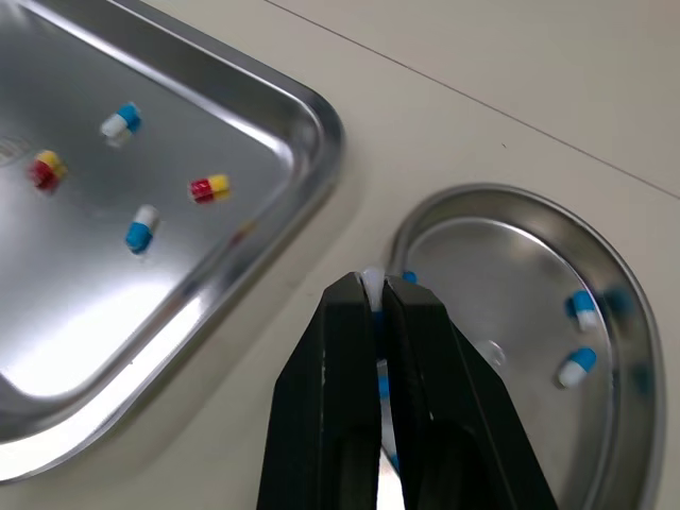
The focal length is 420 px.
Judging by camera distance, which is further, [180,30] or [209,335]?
[180,30]

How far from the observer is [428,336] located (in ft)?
0.238

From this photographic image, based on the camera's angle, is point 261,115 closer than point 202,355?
No

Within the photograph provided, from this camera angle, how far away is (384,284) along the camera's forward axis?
3.80 inches

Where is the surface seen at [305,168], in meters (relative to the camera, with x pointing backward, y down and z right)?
(-0.218, -0.048, -0.018)

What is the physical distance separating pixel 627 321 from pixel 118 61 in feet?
1.019

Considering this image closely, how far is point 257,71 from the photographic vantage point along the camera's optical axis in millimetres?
223

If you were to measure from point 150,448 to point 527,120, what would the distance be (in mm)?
264

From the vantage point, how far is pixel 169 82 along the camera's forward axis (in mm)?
246

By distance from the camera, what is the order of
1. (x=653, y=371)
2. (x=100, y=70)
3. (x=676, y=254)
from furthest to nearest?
(x=100, y=70) > (x=676, y=254) > (x=653, y=371)

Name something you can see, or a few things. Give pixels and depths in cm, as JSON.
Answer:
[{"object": "tray", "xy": [213, 308], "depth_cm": 15.8}, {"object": "blue-white capsule", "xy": [371, 277], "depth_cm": 9.8}]

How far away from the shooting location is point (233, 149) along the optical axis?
0.739 feet

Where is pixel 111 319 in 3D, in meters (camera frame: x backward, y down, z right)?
(-0.174, 0.026, -0.096)

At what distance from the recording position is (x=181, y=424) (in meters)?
0.154

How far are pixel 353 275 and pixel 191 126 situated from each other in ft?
0.584

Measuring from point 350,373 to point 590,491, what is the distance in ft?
0.465

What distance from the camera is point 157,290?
182mm

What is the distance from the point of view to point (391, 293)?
8.8cm
